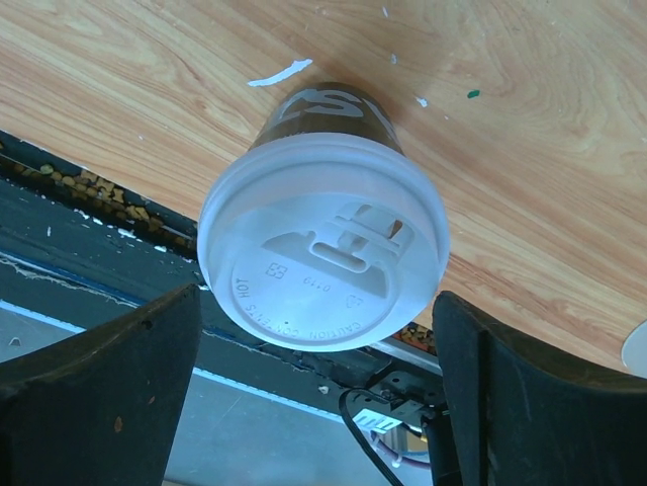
(1) If I wanted my jaws lined up with the white lid at 324,242, how far would I slide sideways (cm)?
Solution: 0.3 cm right
(2) Forward distance along the approach axis, fingertips to the white lid at 324,242 (cm)?
Solution: 0.5 cm
